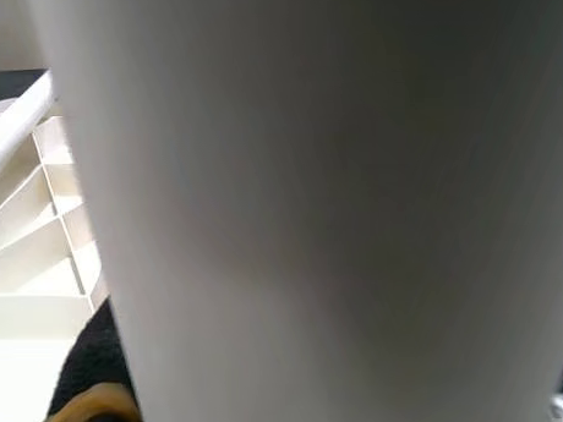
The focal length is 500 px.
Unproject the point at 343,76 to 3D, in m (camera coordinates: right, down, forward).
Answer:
(0.006, -0.012, 0.045)

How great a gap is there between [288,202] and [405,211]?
0.47 inches

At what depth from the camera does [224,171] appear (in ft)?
0.16

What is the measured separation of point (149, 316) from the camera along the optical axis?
0.06m

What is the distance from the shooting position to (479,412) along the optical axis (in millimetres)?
66

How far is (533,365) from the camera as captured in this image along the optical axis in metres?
0.06

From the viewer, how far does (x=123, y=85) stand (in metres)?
0.04

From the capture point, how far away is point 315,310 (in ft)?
0.18

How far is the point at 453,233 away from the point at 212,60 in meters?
0.03

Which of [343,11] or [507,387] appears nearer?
[343,11]

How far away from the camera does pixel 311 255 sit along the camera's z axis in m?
0.05

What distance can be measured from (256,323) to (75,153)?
0.03m

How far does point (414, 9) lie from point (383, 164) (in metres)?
0.01

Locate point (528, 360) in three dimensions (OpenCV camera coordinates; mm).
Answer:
(30, 18, 63)

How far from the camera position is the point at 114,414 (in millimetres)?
66

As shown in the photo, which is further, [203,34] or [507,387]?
[507,387]

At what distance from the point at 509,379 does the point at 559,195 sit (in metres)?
0.03

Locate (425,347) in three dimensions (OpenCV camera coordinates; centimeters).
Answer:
(1.7, 1.6, 6.0)

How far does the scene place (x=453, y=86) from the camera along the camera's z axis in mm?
45
